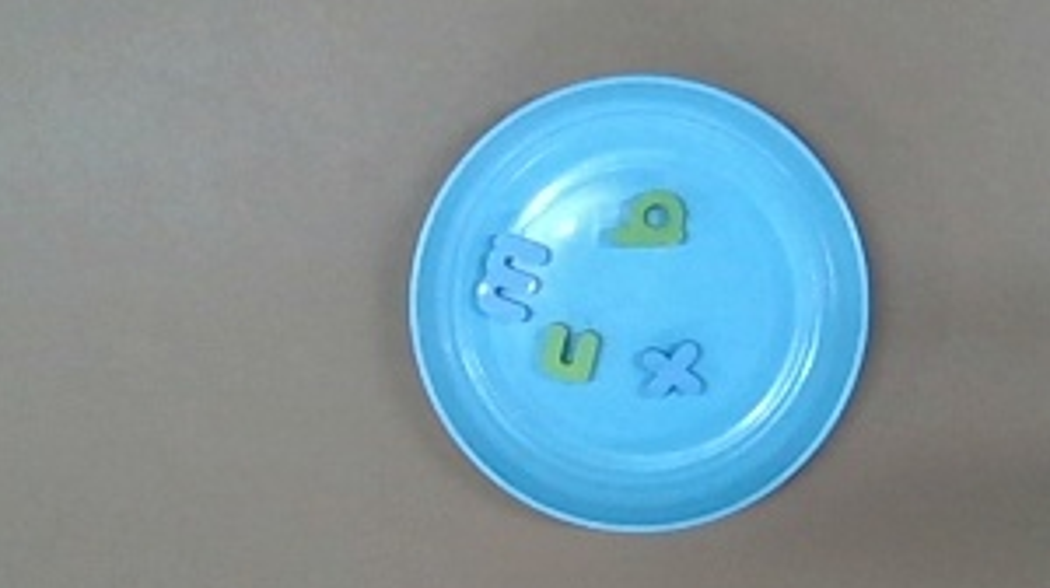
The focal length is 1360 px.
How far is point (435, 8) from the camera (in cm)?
60.0
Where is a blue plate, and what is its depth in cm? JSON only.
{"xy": [638, 274], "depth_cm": 60.9}
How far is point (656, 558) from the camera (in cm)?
62.9
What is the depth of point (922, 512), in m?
0.629
